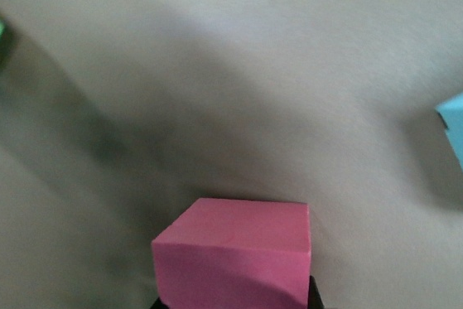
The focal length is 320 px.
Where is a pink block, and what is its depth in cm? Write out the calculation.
Location: (233, 257)
Opposite edges: (157, 284), (308, 284)
Size in the image = 308 − 157 = 151 px
Physical size ≈ 5.5 cm
Depth = focal length × physical size / size in the image = 320 × 5.5 / 151 = 11.7 cm
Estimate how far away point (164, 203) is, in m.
0.181
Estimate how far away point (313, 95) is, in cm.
15.6
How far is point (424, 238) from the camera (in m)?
0.159
